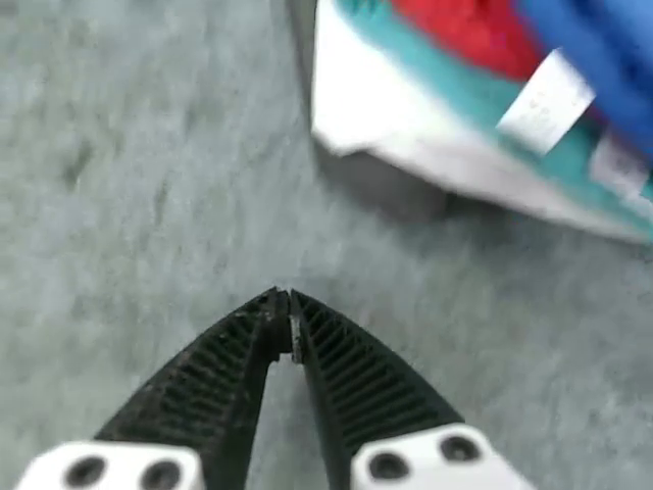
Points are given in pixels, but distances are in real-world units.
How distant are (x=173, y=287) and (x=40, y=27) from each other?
0.10 meters

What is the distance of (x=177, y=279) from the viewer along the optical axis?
0.495ft

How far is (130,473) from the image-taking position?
0.07 m

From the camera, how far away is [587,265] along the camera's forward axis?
0.555 feet

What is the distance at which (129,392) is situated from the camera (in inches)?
5.59

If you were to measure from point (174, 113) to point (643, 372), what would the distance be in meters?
0.19

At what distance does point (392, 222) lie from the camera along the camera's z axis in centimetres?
16.4

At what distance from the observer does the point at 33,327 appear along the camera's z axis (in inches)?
5.61

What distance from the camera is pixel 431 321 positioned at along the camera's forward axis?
0.16 metres

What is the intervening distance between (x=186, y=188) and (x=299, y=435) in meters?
0.09

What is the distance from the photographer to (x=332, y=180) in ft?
0.54

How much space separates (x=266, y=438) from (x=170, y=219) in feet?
0.25

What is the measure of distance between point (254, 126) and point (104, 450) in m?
0.12

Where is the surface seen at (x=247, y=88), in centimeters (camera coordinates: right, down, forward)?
(-2.6, -5.5, 16.8)

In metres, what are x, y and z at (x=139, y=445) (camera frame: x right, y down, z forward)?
(-0.030, 0.035, 0.078)

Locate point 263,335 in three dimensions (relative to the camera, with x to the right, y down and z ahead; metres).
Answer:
(-0.014, 0.024, 0.115)

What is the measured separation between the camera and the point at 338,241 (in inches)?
6.29

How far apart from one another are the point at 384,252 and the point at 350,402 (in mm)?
77
